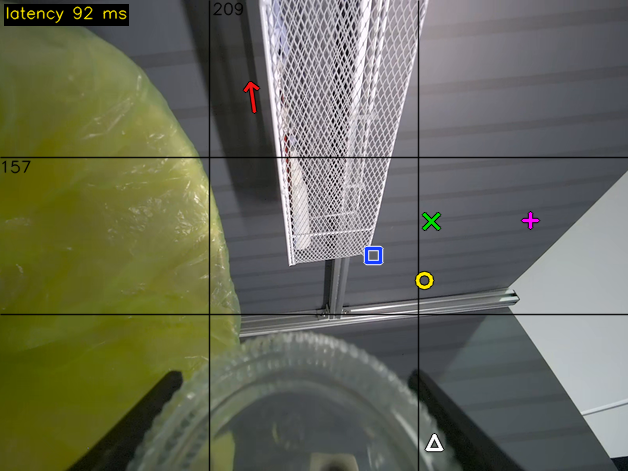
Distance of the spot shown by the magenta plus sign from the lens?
The photo places the spot shown by the magenta plus sign at a depth of 0.560 m.
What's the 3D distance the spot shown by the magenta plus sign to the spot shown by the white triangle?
The spot shown by the white triangle lies at a distance from the spot shown by the magenta plus sign of about 0.632 m.
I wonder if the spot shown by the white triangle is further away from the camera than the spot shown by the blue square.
No
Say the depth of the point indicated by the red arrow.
The point indicated by the red arrow has a depth from the camera of 0.311 m.
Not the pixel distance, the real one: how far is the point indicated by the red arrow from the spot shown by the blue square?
The vector from the point indicated by the red arrow to the spot shown by the blue square has a length of 0.397 m.
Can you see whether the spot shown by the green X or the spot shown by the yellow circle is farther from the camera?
Measured from the camera, the farther of the spot shown by the green X and the spot shown by the yellow circle is the spot shown by the yellow circle.
